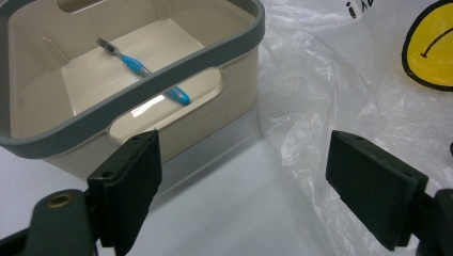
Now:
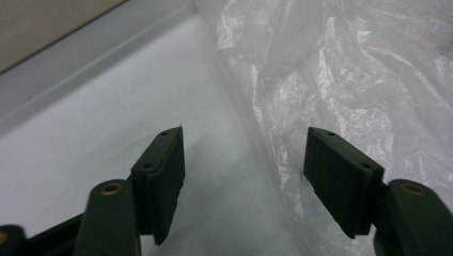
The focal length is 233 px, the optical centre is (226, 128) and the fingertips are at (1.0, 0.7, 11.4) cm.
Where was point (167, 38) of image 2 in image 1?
[244, 156]
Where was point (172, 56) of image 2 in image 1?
[248, 167]
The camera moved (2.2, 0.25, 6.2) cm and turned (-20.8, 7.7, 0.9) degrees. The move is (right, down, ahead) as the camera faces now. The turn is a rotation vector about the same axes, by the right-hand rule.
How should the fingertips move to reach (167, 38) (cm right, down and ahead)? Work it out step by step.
Match in image 1: (244, 156)
Lens distortion: small
Corrected for the turn = (244, 156) rotated by (20.8, -7.7, -0.9) degrees = (212, 70)
Disparity in x = 212 - 167 = 45 px
Pixels from centre = 212 - 226 = -14 px
Depth = (focal length * move right - pixels from centre * move ahead) / disparity = (233 * 2.2 - (-14) * 6.2) / 45 = (512.6 - (-86.8)) / 45 = 599.4 / 45 = 13.3 cm
Right of the camera = (x - centre x) * depth / focal length = (167 - 226) * 13.3 / 233 = -3.4 cm
Down from the camera = (y - centre y) * depth / focal length = (38 - 128) * 13.3 / 233 = -5.1 cm
Offset = (right, down, depth) - fingertips = (-3.4, -5.1, 13.3) - (1.0, 0.7, 11.4) = (-4.4, -5.8, 1.9) cm
Between the fingers? no
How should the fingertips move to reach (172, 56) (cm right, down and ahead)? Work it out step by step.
Match in image 1: (248, 167)
Lens distortion: small
Corrected for the turn = (248, 167) rotated by (20.8, -7.7, -0.9) degrees = (216, 81)
Disparity in x = 216 - 172 = 44 px
Pixels from centre = 216 - 226 = -10 px
Depth = (focal length * move right - pixels from centre * move ahead) / disparity = (233 * 2.2 - (-10) * 6.2) / 44 = (512.6 - (-62)) / 44 = 574.6 / 44 = 13.1 cm
Right of the camera = (x - centre x) * depth / focal length = (172 - 226) * 13.1 / 233 = -3.0 cm
Down from the camera = (y - centre y) * depth / focal length = (56 - 128) * 13.1 / 233 = -4.0 cm
Offset = (right, down, depth) - fingertips = (-3.0, -4.0, 13.1) - (1.0, 0.7, 11.4) = (-4.0, -4.7, 1.7) cm
Between the fingers? no
